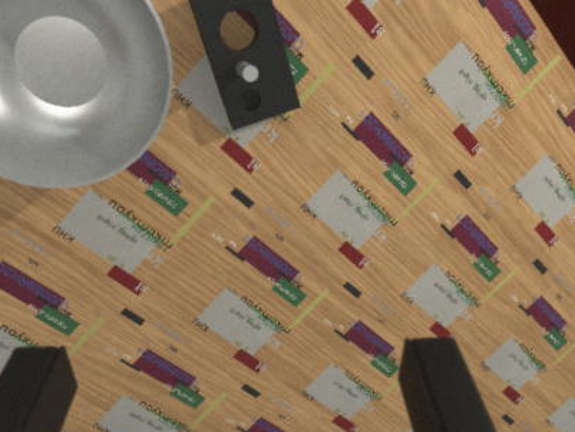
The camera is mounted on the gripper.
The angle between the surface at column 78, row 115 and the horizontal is 13°.
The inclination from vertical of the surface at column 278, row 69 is 90°.
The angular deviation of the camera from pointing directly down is 25°.
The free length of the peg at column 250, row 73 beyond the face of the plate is 4 cm.
